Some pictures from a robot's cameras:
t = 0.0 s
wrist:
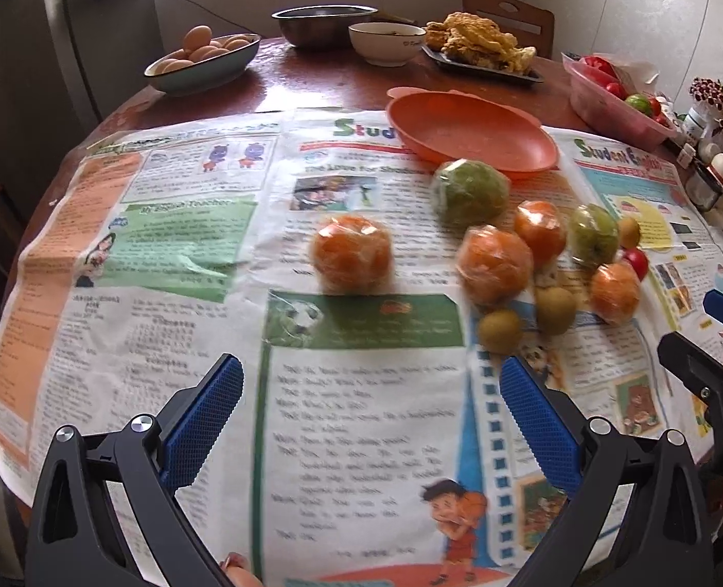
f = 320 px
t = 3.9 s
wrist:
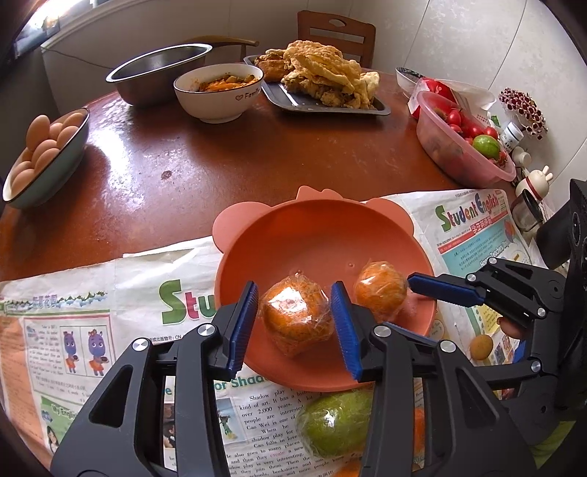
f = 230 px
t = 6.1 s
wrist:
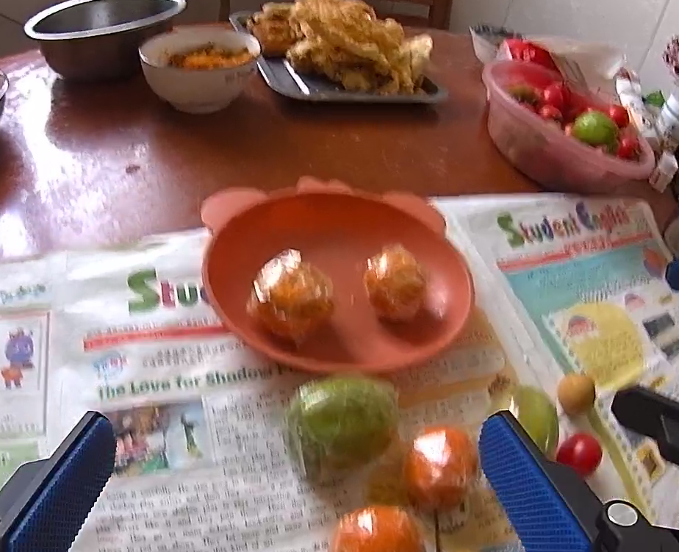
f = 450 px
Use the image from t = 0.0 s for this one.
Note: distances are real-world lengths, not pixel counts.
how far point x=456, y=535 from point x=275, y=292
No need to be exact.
153 millimetres.
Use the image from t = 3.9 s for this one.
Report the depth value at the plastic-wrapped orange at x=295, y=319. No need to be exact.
115 millimetres.
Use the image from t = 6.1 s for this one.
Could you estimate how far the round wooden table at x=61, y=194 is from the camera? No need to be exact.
292 millimetres.
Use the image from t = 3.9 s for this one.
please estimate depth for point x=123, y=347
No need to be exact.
112 millimetres.
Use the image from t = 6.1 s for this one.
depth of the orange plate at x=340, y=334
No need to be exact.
252 millimetres.
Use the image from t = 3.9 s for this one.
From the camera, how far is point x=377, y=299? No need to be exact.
133 millimetres.
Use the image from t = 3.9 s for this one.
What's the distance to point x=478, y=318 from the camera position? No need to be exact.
163 millimetres.
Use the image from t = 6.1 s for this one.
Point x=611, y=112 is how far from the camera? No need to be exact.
426 millimetres.
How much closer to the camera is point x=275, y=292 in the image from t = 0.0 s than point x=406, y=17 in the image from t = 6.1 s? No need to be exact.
958 millimetres.
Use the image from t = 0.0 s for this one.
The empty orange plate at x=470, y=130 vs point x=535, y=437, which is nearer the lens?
Point x=535, y=437.
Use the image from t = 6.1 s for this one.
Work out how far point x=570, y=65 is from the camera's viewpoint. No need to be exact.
468 millimetres.
